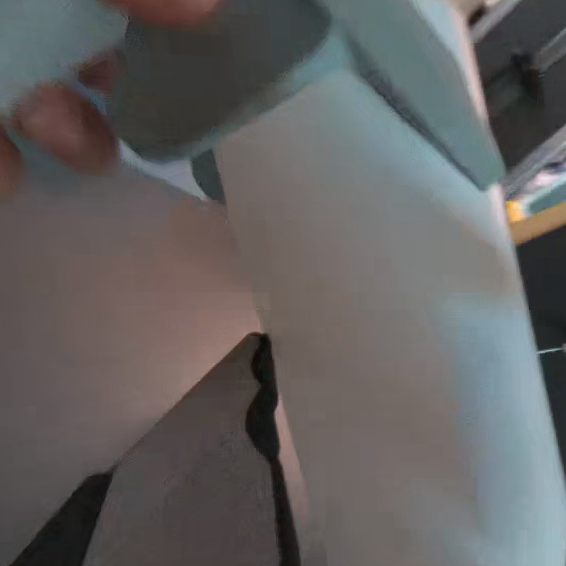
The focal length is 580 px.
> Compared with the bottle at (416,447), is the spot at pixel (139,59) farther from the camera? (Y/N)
Y
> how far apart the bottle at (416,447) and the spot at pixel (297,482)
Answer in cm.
It's about 21.4 cm.
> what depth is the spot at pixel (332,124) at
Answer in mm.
Approximately 123 mm.
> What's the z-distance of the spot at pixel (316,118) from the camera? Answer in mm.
That's 124 mm.
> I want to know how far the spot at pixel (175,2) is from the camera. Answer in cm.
Around 12.7 cm.
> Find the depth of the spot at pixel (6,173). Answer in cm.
17.7 cm.
